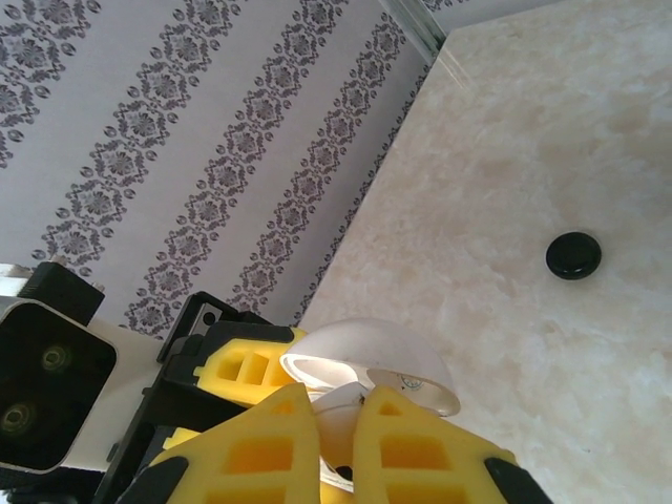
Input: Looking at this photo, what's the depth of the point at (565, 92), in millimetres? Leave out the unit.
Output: 507
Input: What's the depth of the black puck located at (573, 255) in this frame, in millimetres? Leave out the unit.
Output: 400
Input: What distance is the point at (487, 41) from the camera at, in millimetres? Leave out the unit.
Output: 647
